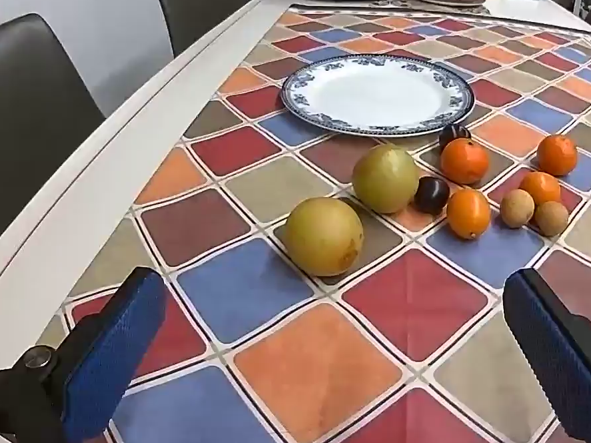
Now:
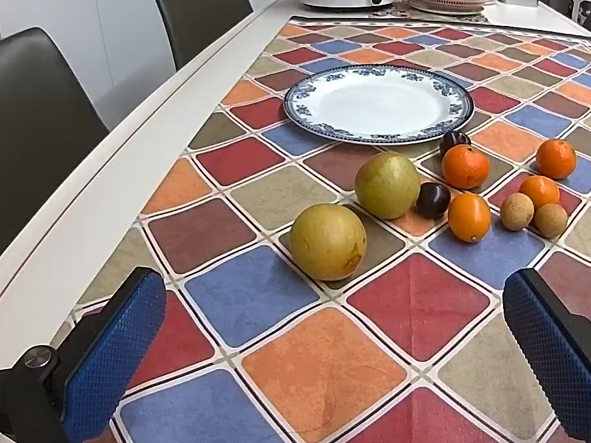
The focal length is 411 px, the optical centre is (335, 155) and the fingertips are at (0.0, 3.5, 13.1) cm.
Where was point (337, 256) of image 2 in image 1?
[332, 251]
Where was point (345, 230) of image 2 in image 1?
[341, 224]
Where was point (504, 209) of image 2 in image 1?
[504, 205]
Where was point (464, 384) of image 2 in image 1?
[460, 385]
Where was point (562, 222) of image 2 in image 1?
[562, 221]
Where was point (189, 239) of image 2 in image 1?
[182, 230]
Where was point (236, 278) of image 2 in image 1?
[229, 272]
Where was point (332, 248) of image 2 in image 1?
[327, 243]
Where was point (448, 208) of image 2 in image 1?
[447, 203]
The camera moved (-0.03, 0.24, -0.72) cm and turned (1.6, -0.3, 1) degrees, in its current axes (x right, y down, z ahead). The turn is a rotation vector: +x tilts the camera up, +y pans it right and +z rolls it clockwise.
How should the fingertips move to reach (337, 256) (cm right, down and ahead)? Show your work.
In image 1: (332, 251)
Lens distortion: small
Corrected for the turn = (332, 251) rotated by (-1.6, 0.3, -1) degrees = (336, 263)
Disparity in y = 263 − 256 = 7 px, too small to triangulate
Estimated depth ≈ 23.6 cm
Right of the camera = (x − centre x) × depth ÷ focal length = (337 − 335) × 23.6 ÷ 411 = 0.1 cm
Down from the camera = (y − centre y) × depth ÷ focal length = (256 − 155) × 23.6 ÷ 411 = 5.8 cm
Offset = (right, down, depth) − fingertips = (0.1, 5.8, 23.6) − (0.0, 3.5, 13.1) = (0.1, 2.3, 10.5) cm
Between the fingers? no
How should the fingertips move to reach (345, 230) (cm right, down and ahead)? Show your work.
In image 1: (341, 224)
Lens distortion: small
Corrected for the turn = (341, 224) rotated by (-1.6, 0.3, -1) degrees = (344, 236)
Disparity in y = 236 − 230 = 6 px, too small to triangulate
Estimated depth ≈ 24.2 cm
Right of the camera = (x − centre x) × depth ÷ focal length = (345 − 335) × 24.2 ÷ 411 = 0.6 cm
Down from the camera = (y − centre y) × depth ÷ focal length = (230 − 155) × 24.2 ÷ 411 = 4.4 cm
Offset = (right, down, depth) − fingertips = (0.6, 4.4, 24.2) − (0.0, 3.5, 13.1) = (0.6, 0.9, 11.1) cm
Between the fingers? no
